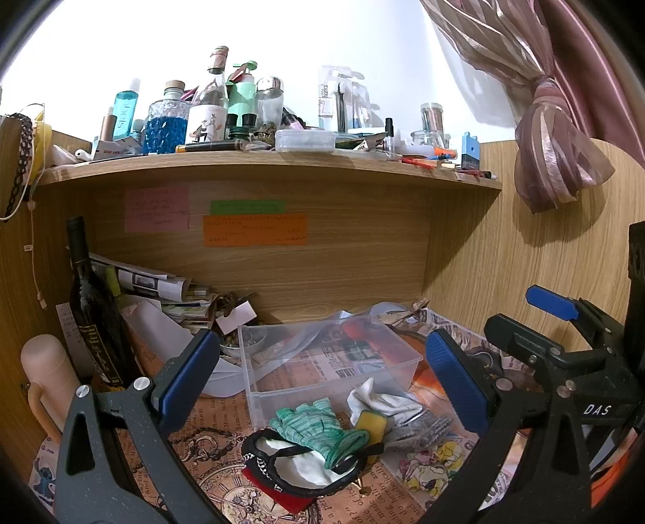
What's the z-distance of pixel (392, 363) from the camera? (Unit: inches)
15.7 in

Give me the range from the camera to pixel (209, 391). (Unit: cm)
30.8 cm

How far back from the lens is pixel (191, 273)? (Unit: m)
0.442 m

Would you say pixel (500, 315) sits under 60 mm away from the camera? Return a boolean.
false

